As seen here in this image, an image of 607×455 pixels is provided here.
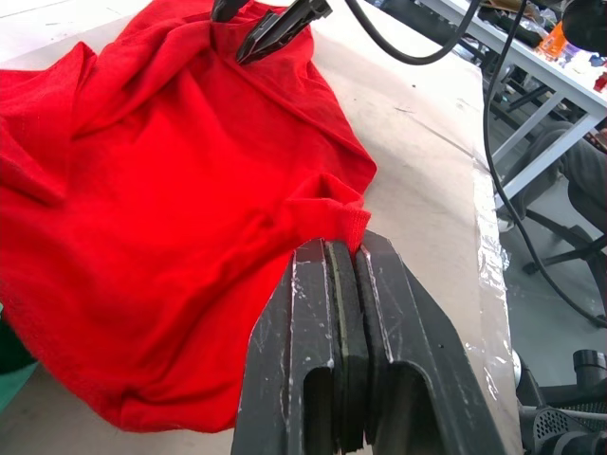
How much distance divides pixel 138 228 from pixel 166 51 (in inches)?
5.66

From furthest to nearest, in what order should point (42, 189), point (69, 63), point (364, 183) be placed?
point (364, 183) > point (69, 63) > point (42, 189)

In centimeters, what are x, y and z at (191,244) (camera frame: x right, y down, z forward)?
(-5.5, 0.8, 18.2)

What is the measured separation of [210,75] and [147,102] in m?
0.063

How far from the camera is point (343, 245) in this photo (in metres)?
0.080

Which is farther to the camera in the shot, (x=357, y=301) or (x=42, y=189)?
(x=42, y=189)

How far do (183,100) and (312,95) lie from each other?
11.7 centimetres

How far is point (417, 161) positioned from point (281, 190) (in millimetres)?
168

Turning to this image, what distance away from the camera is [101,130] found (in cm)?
20.5

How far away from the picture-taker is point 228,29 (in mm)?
304

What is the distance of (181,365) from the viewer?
0.472 feet

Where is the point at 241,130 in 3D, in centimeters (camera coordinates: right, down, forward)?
(-4.3, -6.6, 25.5)

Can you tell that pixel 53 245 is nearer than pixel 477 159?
Yes

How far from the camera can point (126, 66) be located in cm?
22.9

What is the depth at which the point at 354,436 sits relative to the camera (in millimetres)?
62

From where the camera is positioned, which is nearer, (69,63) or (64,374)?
(64,374)

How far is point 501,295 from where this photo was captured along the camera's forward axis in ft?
0.900

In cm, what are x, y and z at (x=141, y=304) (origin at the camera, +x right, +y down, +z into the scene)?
(-6.5, 3.1, 14.8)

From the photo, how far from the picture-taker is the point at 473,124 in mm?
457

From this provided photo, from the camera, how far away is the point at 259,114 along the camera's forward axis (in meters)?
0.275

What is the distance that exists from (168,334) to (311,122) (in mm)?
195

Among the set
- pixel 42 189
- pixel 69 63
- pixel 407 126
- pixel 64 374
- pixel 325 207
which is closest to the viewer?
pixel 325 207

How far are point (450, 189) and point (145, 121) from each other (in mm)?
256
